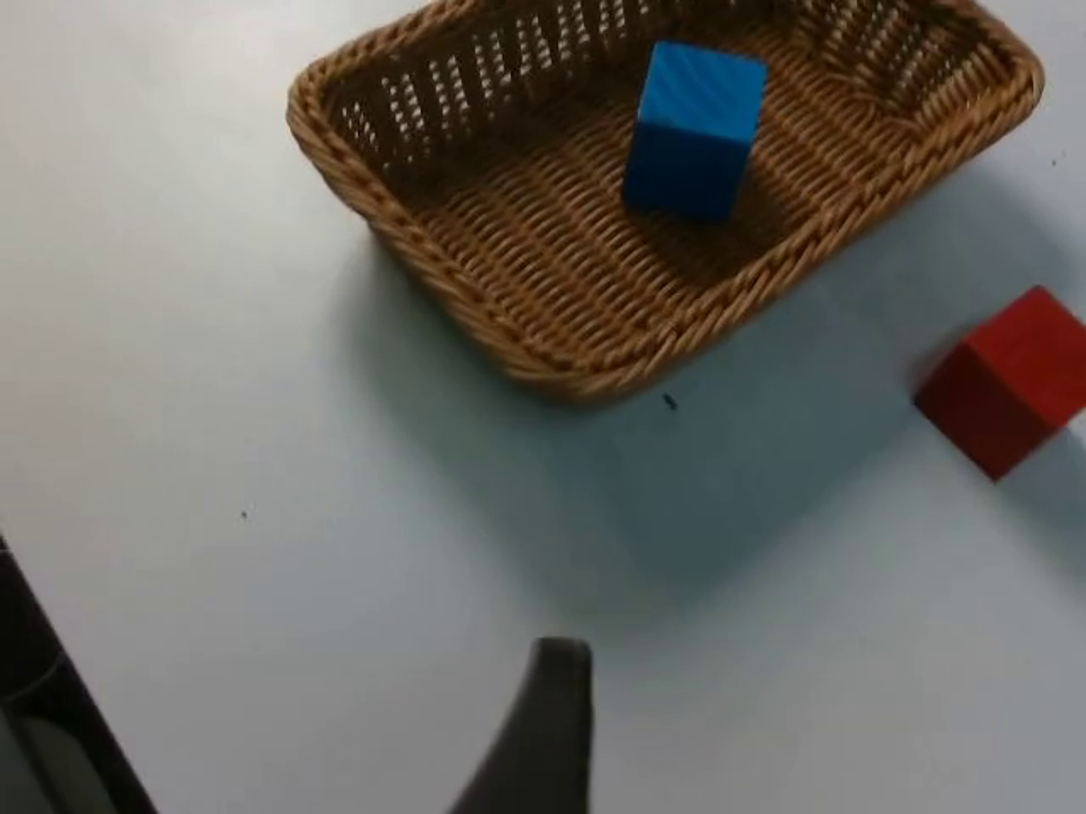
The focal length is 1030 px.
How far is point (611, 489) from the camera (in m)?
0.423
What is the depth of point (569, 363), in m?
0.364
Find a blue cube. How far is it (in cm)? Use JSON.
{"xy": [694, 105], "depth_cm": 43.7}
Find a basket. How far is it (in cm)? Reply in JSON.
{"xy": [494, 324], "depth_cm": 37.3}
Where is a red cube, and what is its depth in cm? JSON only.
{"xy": [1010, 406], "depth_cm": 40.6}
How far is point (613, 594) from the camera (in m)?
0.401
